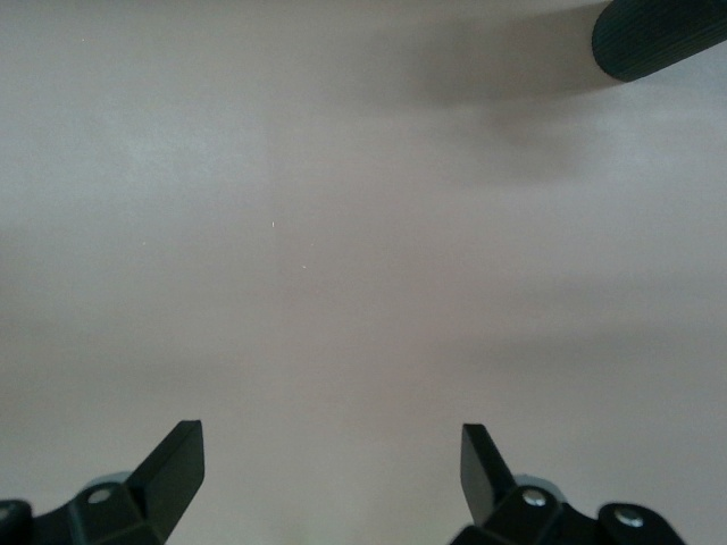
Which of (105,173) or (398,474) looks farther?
(398,474)

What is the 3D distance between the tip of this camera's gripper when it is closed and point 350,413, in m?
0.467

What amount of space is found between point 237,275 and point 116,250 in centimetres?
16.5

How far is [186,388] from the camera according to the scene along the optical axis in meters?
0.610

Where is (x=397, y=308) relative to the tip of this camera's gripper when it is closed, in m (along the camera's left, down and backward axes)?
(-0.051, -0.015, -0.421)

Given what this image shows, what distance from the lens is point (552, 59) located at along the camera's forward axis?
529 millimetres

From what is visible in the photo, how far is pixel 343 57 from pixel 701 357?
0.613 metres

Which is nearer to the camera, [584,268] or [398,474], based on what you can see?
[584,268]

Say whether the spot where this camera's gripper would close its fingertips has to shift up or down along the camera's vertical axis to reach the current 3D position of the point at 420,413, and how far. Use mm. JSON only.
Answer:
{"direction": "down", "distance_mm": 134}

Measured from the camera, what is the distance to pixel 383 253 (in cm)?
57.3

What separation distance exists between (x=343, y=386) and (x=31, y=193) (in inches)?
19.03

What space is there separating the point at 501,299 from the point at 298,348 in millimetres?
279

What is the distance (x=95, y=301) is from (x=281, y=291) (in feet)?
0.833

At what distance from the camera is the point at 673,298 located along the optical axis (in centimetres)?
57.5

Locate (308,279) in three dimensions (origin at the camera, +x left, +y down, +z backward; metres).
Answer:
(0.076, 0.007, -0.581)

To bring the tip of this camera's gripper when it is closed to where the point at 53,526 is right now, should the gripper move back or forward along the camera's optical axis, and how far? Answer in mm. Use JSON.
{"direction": "back", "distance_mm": 62}

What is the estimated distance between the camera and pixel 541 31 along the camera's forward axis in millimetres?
524

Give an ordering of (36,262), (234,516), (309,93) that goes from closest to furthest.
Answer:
(309,93)
(36,262)
(234,516)

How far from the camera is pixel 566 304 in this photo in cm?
57.9

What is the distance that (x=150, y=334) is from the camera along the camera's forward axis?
0.597 m

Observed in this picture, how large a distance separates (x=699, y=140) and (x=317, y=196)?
48.2cm

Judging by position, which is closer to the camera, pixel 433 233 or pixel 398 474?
pixel 433 233

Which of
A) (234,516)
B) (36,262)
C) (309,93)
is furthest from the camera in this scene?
(234,516)

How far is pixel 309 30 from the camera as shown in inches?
20.83

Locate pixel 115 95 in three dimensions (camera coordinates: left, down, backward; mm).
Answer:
(315, -224, -546)

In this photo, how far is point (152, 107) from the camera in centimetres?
54.7

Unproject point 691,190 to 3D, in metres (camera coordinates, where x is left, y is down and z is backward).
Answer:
(-0.412, -0.107, -0.552)
